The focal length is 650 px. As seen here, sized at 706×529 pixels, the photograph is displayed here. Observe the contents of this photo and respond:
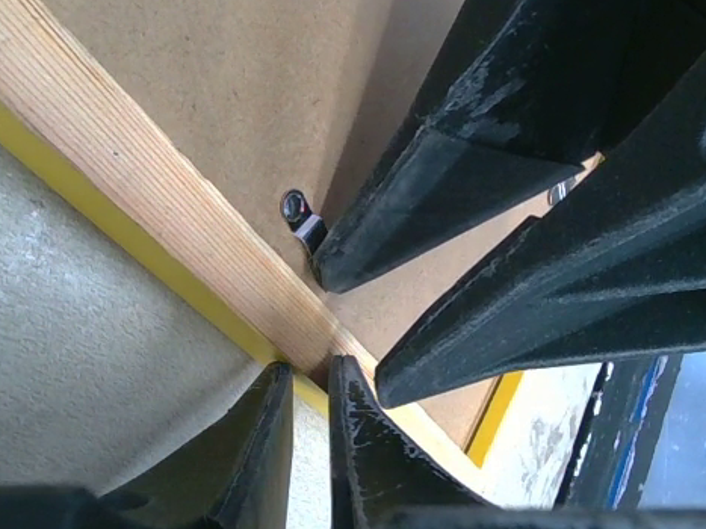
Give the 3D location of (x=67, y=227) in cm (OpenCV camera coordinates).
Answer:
(-5.2, -0.7, 11.7)

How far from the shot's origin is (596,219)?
102 mm

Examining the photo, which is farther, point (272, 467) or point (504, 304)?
point (504, 304)

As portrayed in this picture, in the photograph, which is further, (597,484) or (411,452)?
(597,484)

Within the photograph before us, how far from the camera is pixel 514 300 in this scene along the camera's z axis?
114 mm

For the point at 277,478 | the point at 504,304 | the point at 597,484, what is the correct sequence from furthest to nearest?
the point at 597,484
the point at 504,304
the point at 277,478

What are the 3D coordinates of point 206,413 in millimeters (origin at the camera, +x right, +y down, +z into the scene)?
(-34, 34, 148)

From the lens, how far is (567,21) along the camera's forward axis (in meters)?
0.12

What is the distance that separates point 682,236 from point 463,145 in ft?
0.15

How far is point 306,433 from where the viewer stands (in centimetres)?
9.7

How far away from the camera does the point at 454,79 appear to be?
123 millimetres

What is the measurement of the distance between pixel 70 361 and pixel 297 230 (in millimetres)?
55

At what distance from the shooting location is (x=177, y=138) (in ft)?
0.40

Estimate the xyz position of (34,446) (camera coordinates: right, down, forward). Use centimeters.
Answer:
(-5.9, 3.4, 11.9)

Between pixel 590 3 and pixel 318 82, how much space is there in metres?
0.06

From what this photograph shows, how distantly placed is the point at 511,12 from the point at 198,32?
5.7 cm

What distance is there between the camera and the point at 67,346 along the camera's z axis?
4.76 inches

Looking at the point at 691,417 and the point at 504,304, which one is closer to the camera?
the point at 504,304

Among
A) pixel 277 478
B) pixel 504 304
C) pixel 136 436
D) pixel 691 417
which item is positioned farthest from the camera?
pixel 691 417

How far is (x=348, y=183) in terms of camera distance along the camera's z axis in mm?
158

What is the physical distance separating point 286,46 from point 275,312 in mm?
56

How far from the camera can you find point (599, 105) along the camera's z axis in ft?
0.47

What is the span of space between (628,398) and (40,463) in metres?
0.33
